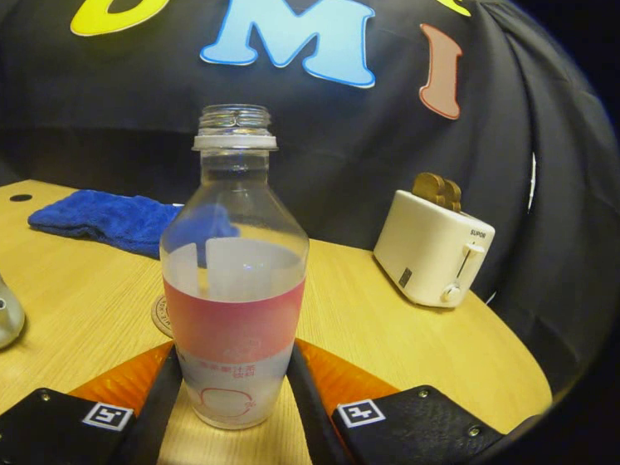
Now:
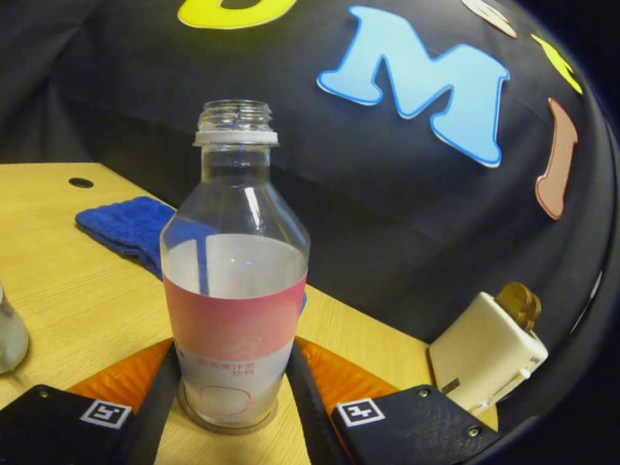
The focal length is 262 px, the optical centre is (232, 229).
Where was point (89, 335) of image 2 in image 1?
[71, 295]
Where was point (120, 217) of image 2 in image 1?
[65, 209]
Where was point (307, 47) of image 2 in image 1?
[188, 30]
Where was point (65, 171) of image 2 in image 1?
[3, 193]
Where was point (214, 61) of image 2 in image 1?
[108, 60]
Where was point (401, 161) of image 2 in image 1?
[285, 103]
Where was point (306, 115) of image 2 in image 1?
[197, 86]
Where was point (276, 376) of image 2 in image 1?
moved
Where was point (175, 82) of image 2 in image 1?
[78, 87]
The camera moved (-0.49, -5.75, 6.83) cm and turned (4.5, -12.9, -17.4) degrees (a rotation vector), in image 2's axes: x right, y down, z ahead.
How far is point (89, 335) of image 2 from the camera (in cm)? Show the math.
Match in image 1: (71, 295)
Lens distortion: too large to triangulate
Estimated depth ≈ 19.7 cm
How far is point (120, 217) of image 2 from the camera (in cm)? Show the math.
Match in image 1: (65, 209)
Lens distortion: too large to triangulate
Estimated depth ≈ 38.2 cm
